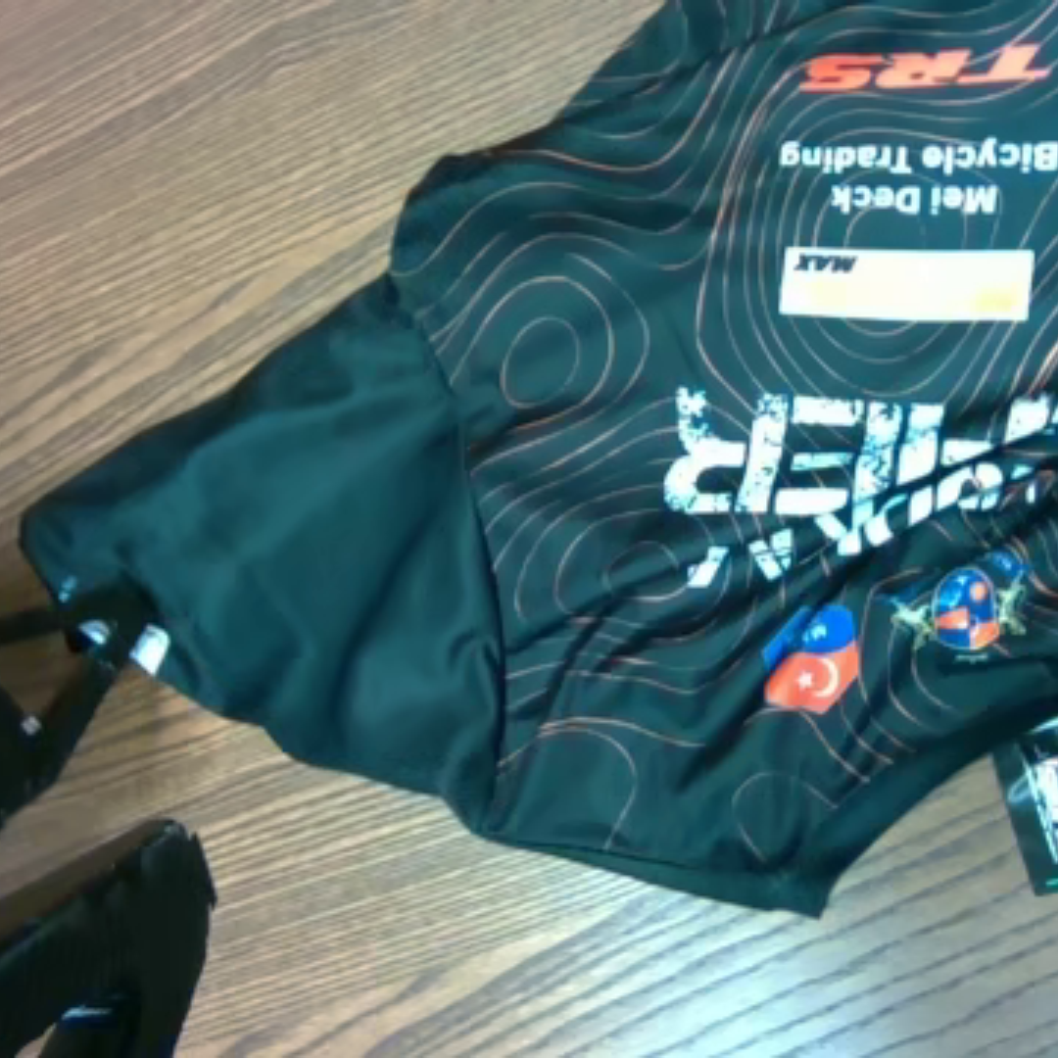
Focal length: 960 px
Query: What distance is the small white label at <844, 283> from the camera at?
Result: 35.1 centimeters
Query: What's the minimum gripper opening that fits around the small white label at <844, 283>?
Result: 2.6 centimeters
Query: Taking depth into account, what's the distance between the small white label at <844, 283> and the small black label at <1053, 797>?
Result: 19.5 centimeters
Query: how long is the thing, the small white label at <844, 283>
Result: 8.7 centimeters
